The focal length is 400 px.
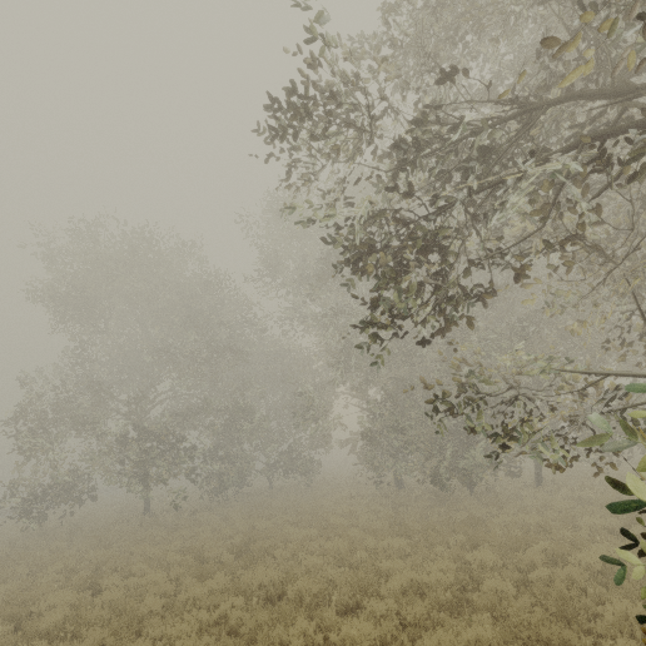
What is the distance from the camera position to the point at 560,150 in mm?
4574

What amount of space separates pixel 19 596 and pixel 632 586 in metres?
13.5

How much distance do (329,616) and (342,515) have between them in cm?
1013

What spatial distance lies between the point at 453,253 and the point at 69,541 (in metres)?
21.4

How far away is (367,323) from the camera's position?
208 inches

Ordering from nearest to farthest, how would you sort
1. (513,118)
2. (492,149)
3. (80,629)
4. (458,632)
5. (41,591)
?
(513,118) → (492,149) → (458,632) → (80,629) → (41,591)

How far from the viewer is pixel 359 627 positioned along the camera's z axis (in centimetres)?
596

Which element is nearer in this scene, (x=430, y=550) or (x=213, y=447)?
(x=430, y=550)

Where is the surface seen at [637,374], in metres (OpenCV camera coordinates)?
(3.75, 0.63, 4.77)

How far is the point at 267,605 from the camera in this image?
25.7 feet

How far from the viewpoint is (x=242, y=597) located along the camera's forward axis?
796 cm

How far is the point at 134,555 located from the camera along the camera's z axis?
44.2 feet

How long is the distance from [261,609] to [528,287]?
25.4 ft

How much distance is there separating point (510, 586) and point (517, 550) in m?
2.63

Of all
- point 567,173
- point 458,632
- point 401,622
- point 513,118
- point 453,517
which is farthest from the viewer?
point 453,517

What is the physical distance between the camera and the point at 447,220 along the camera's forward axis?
5.20 meters

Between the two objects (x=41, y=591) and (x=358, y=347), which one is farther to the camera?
(x=41, y=591)

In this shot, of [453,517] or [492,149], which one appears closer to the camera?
[492,149]

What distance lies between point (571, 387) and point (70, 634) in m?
10.3

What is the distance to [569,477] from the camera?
64.5 feet

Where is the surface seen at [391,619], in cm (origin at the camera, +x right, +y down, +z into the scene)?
(119, 520, 676)

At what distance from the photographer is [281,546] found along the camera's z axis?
41.5 ft

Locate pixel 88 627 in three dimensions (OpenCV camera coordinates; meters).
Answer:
(-4.68, 6.08, 7.63)
